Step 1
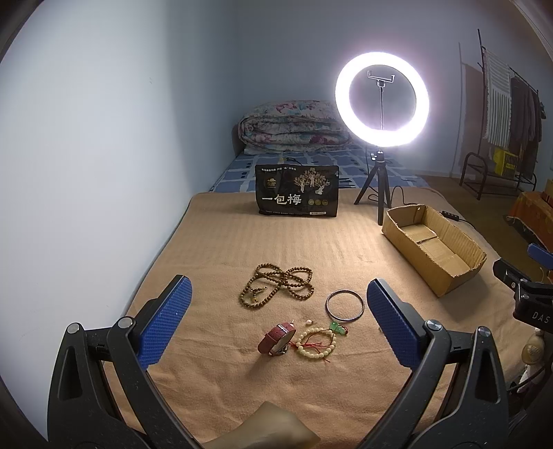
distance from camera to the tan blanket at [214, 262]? Roughly 45.6 cm.
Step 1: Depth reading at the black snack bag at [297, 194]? The depth is 59.3 cm.
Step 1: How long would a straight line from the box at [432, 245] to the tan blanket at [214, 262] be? Roughly 53.9 cm in a straight line.
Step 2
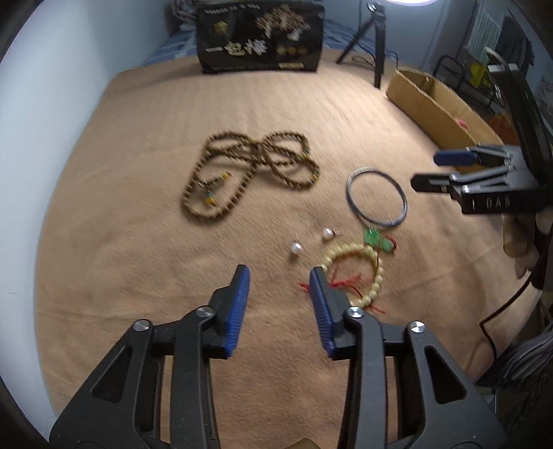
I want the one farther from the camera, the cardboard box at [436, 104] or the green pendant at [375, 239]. That would be the cardboard box.
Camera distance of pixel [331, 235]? Around 17.8 cm.
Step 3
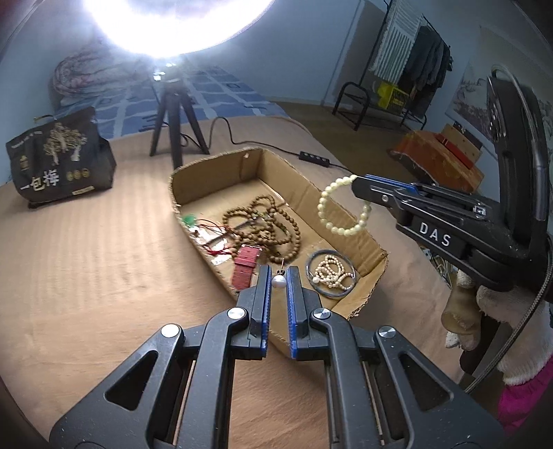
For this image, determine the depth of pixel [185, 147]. The camera is 39.7 cm from pixel [185, 147].
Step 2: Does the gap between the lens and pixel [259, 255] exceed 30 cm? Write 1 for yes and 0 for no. 0
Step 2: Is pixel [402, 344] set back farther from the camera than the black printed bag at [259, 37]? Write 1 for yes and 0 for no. 0
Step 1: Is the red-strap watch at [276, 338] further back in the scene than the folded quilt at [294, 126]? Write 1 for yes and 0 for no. 0
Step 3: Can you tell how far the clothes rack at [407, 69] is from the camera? 140.7 cm, roughly.
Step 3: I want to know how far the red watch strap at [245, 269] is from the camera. That's 19.1 cm.
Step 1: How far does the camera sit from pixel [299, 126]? Close to 119.3 cm.
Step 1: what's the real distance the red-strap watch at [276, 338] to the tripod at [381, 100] Best guess: 56.0 cm.
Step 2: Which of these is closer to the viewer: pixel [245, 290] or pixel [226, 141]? It looks like pixel [245, 290] is nearer.
